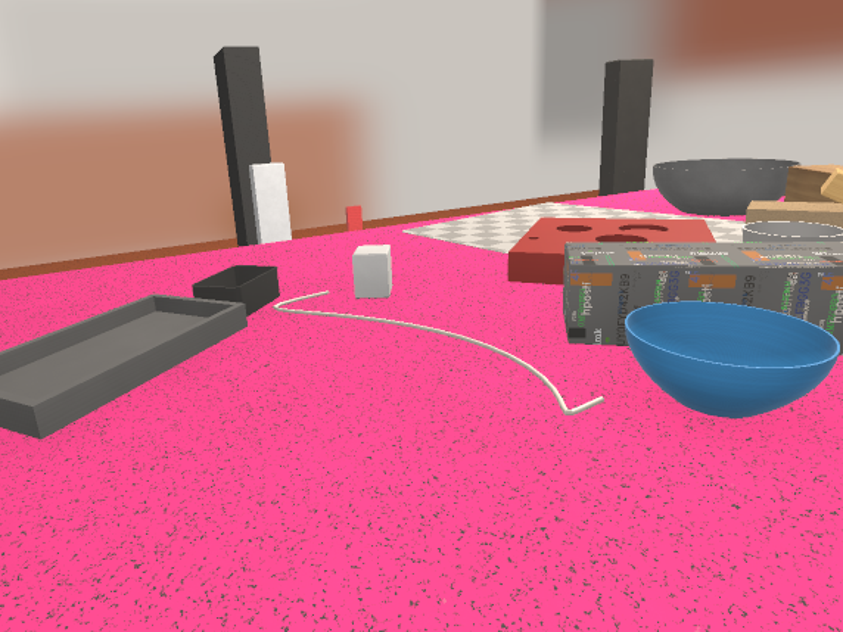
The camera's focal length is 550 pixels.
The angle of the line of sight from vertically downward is 70°.
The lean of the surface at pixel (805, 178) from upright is 0°.
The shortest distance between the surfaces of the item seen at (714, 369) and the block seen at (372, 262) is 21.8 cm.
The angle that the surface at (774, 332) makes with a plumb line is 19°.
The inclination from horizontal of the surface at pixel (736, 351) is 51°.
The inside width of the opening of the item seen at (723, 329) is 9.0 cm.
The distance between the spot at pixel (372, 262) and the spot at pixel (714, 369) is 28.8 cm.
